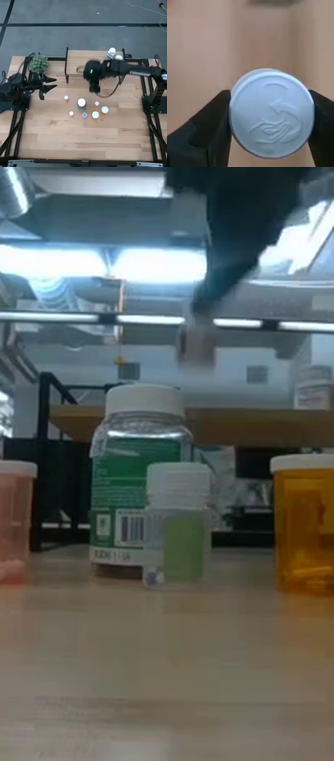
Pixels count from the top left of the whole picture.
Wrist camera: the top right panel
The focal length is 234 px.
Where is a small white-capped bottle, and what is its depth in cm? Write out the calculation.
Pixel: (271, 122)
Endpoints: (271, 69), (271, 158)
Size in the image = 158 - 69 = 89 px
True size ≈ 3.5 cm
Distance from the camera = focal length · true size / size in the image = 234 · 3.5 / 89 = 9.2 cm
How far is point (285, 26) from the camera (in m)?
0.363
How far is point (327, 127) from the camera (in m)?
0.077
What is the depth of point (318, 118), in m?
0.085
